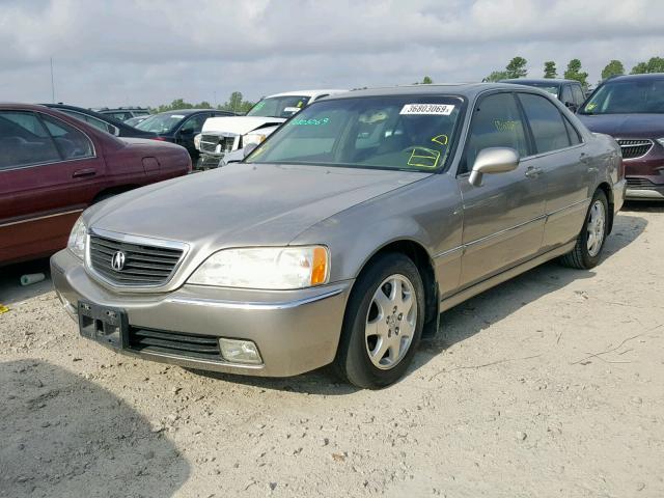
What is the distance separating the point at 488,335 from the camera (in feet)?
14.1

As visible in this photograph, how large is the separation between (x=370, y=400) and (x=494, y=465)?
2.52 feet

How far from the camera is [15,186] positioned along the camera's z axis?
202 inches

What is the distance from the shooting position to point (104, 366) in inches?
153

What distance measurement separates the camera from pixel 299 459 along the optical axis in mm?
2922

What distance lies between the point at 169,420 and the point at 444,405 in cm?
132

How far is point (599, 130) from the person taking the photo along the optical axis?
8.62 meters

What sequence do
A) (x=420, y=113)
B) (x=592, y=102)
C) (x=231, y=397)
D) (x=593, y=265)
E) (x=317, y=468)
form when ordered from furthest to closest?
1. (x=592, y=102)
2. (x=593, y=265)
3. (x=420, y=113)
4. (x=231, y=397)
5. (x=317, y=468)

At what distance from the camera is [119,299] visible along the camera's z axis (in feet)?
10.9

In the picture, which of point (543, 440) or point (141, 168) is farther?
point (141, 168)

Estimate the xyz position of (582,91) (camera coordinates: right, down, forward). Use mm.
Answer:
(5707, -3580, 15734)

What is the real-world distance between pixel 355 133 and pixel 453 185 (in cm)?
86

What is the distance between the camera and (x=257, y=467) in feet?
9.39

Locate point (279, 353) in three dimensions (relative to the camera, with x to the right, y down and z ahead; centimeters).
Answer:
(-23, 46, 308)

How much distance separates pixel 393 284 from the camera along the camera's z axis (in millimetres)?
3529

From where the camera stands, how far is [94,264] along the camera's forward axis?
356 cm

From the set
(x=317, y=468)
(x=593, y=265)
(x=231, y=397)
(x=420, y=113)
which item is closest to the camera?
(x=317, y=468)

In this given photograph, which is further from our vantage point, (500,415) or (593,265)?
(593,265)

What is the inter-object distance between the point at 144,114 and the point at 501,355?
21.6 meters

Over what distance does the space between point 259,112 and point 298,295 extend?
9745 mm

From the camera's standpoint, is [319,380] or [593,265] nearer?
[319,380]

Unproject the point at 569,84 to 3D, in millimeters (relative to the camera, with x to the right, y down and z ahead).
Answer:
(4984, -3457, 14523)

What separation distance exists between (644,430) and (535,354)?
926 mm
